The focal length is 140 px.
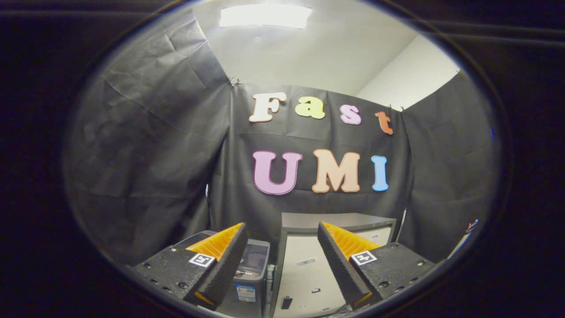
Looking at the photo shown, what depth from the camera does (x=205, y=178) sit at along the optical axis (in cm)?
76.0

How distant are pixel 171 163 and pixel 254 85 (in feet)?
3.271

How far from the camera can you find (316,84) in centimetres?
192.2

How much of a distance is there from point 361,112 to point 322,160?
632mm

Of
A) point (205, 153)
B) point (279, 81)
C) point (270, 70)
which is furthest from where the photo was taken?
point (279, 81)

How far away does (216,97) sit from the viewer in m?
0.840

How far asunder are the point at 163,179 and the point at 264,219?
61.6 centimetres

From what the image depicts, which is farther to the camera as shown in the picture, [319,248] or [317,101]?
[317,101]

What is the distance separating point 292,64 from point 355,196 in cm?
205.4

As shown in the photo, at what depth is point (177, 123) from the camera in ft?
1.762

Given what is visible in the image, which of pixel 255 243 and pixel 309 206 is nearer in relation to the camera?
pixel 255 243

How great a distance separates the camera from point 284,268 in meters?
0.294

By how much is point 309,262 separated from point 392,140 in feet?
3.866

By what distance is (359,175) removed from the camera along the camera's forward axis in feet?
2.833

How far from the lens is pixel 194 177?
2.146ft

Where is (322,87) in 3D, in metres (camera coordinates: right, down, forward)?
(0.581, -1.440, 1.976)

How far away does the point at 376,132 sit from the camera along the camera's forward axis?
966 millimetres

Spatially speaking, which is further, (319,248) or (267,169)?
(267,169)

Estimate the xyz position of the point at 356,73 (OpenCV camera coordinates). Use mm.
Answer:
(1072, -1605, 1588)

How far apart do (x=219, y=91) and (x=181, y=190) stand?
83.3 centimetres

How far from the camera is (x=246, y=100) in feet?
3.343

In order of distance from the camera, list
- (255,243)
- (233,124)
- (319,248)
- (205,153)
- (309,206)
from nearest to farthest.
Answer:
(319,248) < (255,243) < (205,153) < (309,206) < (233,124)

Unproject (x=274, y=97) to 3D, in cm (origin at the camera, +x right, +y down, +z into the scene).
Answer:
(-9.3, -60.4, 102.5)
